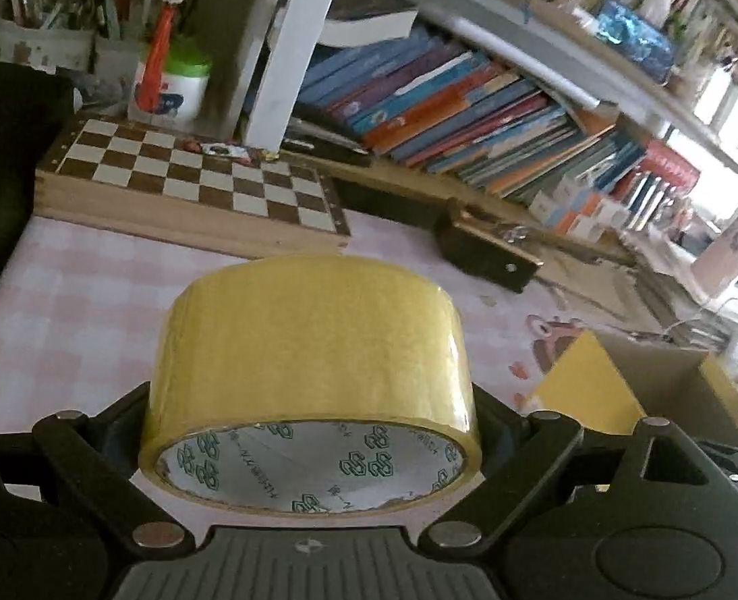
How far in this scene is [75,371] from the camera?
28.0 centimetres

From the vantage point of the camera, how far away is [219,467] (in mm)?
123

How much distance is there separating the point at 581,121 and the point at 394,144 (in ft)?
1.043

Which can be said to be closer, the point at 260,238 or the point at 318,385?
the point at 318,385

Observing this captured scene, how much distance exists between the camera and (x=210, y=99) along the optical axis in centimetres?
59.6

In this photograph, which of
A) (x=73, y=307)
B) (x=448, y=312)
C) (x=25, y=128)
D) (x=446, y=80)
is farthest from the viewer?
(x=446, y=80)

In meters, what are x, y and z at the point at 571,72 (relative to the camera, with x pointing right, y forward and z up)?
(0.355, 0.745, 0.374)

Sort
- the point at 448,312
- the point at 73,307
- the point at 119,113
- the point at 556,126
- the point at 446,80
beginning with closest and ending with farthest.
the point at 448,312, the point at 73,307, the point at 119,113, the point at 446,80, the point at 556,126

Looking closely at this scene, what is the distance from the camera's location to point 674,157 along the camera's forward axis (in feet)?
2.774

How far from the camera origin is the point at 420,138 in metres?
0.668

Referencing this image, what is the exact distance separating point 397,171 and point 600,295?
36.9 centimetres

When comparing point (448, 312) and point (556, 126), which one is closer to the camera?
point (448, 312)

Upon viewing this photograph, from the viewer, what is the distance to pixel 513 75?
0.642 metres

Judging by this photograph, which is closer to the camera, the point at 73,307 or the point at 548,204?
the point at 73,307

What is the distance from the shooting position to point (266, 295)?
0.103 meters

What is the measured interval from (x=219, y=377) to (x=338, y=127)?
1.829 ft

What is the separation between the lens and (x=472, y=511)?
0.069m

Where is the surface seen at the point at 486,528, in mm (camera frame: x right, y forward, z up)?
(17, 65, -32)

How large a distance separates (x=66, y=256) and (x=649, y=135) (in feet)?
3.135

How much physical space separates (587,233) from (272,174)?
55.9 centimetres

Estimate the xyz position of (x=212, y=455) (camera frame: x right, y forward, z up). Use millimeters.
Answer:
(-40, 122, -41)

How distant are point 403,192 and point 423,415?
0.567 meters

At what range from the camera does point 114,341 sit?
12.27 inches
